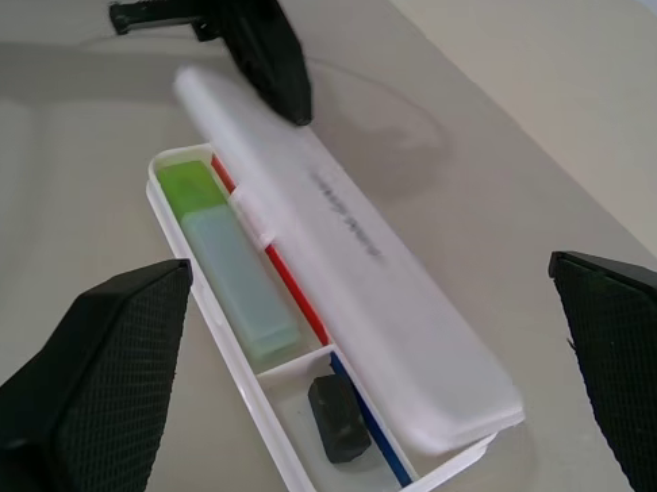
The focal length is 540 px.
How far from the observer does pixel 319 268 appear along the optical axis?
0.231 m

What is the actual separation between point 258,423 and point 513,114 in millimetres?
312

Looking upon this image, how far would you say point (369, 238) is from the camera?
245mm

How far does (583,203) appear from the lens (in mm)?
346

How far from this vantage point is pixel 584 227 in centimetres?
32.9

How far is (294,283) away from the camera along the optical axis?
0.243 m

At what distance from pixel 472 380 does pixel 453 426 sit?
2.2 cm

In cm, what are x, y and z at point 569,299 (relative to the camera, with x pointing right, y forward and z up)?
(4.4, 9.6, -1.0)

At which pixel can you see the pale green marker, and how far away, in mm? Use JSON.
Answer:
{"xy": [225, 258], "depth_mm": 241}

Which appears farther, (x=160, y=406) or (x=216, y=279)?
(x=216, y=279)

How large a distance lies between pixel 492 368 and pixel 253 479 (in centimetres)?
10.3

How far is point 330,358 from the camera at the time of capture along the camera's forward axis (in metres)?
0.225

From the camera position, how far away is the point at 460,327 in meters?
0.224

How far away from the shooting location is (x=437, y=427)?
19.4cm

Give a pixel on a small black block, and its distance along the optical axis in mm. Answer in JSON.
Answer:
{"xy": [339, 421], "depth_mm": 201}

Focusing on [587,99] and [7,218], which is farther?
[587,99]

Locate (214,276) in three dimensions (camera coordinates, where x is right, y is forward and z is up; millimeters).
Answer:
(-50, 236, -13)

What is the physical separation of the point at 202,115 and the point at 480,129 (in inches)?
8.13
